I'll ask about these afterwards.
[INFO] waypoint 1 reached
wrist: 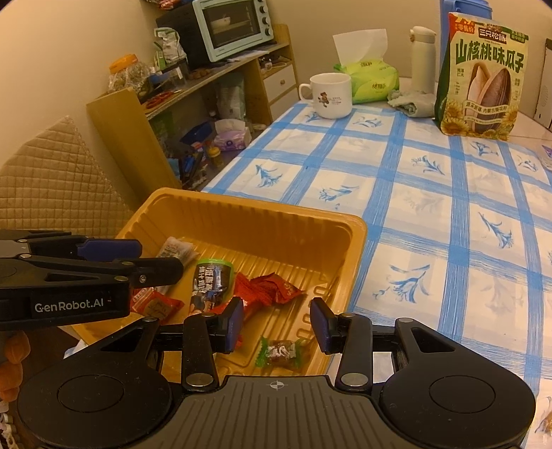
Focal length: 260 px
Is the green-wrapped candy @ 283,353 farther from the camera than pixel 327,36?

No

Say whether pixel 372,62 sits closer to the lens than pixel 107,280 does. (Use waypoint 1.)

No

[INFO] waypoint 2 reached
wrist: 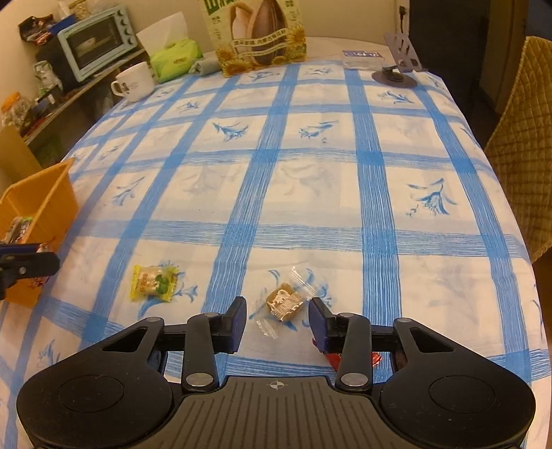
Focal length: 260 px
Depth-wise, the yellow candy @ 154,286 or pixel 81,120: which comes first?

yellow candy @ 154,286

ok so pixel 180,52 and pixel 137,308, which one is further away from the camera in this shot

pixel 180,52

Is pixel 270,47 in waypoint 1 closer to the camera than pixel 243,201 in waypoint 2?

No

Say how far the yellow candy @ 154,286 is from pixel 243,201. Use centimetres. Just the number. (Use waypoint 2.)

11.3

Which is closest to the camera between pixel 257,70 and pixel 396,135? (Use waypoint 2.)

pixel 396,135

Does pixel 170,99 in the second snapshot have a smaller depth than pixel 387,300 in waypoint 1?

No

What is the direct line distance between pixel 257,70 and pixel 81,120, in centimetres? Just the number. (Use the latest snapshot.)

122.2

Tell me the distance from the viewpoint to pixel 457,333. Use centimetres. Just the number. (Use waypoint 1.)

19.3

